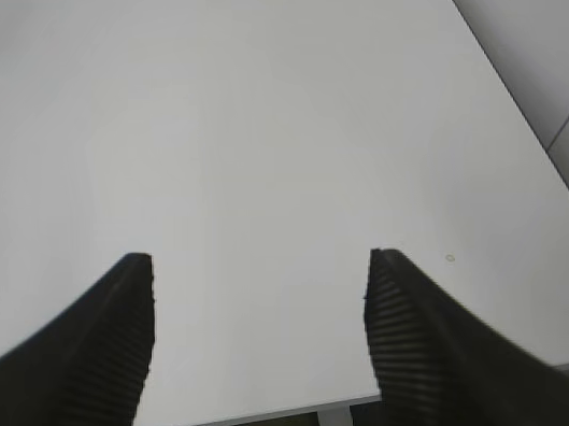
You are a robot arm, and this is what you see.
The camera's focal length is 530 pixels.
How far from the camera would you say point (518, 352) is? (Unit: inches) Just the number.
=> 3.2
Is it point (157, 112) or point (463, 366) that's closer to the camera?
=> point (463, 366)
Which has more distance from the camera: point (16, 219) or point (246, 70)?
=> point (246, 70)
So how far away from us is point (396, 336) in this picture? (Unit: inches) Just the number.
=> 4.0
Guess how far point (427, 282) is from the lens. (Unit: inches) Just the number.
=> 4.0
